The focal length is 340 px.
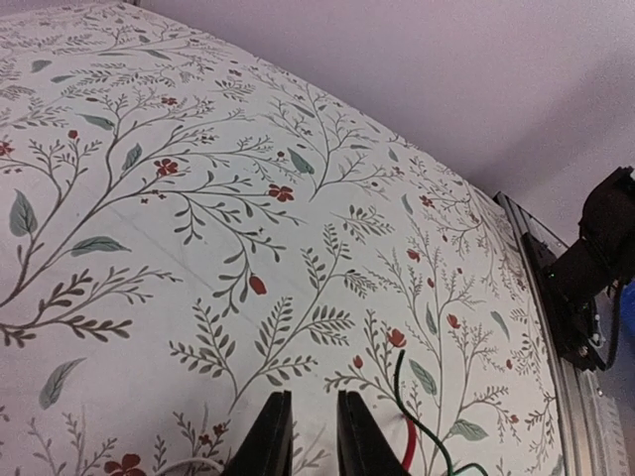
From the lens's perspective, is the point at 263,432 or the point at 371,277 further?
the point at 371,277

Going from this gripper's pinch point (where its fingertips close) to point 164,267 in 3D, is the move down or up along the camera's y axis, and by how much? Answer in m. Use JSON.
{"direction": "up", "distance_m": 0.037}

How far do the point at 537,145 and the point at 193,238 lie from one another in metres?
0.50

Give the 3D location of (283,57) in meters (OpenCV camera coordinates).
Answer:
(-0.047, -0.266, 0.462)

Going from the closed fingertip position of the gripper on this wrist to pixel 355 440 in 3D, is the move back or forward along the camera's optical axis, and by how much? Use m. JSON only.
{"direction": "back", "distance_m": 0.028}

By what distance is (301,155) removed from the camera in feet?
0.88

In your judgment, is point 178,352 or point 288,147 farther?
point 288,147

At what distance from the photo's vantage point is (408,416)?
0.457 feet

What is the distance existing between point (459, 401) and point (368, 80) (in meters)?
0.43

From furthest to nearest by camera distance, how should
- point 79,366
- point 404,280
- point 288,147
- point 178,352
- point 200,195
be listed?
point 288,147
point 404,280
point 200,195
point 178,352
point 79,366

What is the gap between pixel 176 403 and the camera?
10.4 centimetres

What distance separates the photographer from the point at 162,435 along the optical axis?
0.304 ft

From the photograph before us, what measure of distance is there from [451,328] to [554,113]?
40.6 centimetres

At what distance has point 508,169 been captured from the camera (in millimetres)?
465

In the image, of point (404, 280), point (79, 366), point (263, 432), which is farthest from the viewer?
point (404, 280)

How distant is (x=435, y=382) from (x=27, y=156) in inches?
10.22

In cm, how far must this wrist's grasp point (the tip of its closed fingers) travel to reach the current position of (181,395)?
5.1

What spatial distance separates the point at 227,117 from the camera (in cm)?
26.1

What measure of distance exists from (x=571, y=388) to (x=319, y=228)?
25.6cm

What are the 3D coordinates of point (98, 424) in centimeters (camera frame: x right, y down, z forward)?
(-7.2, 6.4, 8.4)

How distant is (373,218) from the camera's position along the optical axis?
0.814ft

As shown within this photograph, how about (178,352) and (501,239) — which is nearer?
(178,352)

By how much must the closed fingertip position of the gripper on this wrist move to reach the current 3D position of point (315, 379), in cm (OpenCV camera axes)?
(0.0, 1.1, 4.2)

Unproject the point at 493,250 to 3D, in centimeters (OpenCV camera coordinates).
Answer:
(18.3, 1.7, 31.3)

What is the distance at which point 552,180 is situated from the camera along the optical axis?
45.0cm

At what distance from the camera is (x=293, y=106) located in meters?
0.34

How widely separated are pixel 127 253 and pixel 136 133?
4.03 inches
